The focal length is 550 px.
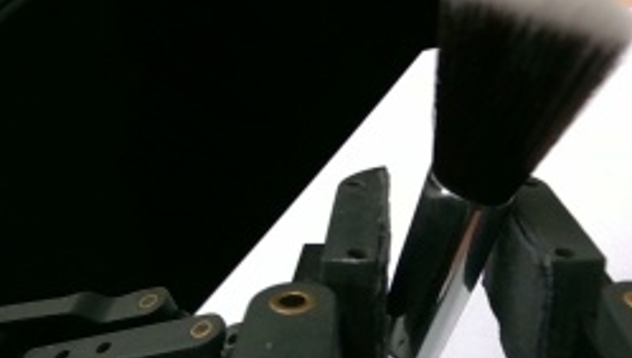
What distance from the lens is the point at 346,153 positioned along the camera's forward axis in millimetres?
577

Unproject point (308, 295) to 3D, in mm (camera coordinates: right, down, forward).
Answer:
(-1, 15, 72)

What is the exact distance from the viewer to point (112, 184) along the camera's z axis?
46.32 inches

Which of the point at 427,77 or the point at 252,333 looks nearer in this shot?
the point at 252,333

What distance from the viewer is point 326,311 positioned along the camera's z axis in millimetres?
68

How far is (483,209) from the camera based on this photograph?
0.071m

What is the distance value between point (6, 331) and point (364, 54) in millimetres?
1412

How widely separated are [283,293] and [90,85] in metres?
1.178

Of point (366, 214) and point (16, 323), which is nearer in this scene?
point (366, 214)

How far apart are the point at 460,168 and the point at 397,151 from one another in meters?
0.438

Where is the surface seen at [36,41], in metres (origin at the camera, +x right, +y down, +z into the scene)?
(-0.508, -0.254, 1.097)

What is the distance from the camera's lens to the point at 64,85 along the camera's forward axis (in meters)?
1.128

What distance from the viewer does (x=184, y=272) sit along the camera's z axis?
125.1 centimetres

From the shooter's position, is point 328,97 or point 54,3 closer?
point 54,3

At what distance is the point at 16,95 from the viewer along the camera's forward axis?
1.087 m

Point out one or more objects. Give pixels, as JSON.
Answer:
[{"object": "makeup brush", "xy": [513, 77]}]

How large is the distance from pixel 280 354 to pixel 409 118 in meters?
0.490

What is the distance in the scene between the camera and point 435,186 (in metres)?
0.073
